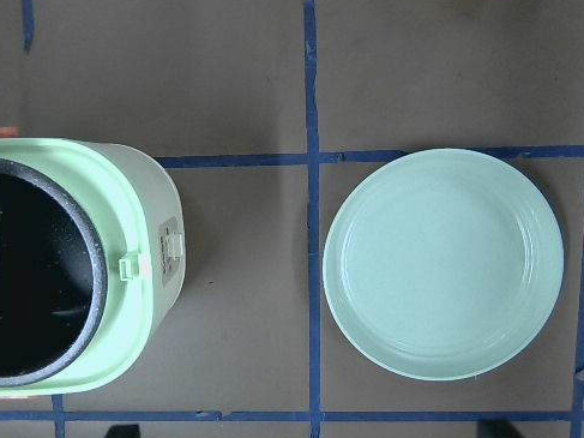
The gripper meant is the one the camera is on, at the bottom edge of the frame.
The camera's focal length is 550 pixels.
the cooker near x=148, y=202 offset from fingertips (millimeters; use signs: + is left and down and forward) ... [+88, -59, +209]
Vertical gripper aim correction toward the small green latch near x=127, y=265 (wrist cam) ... up
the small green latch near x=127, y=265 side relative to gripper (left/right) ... left
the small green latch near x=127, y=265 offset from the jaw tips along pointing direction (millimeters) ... 170
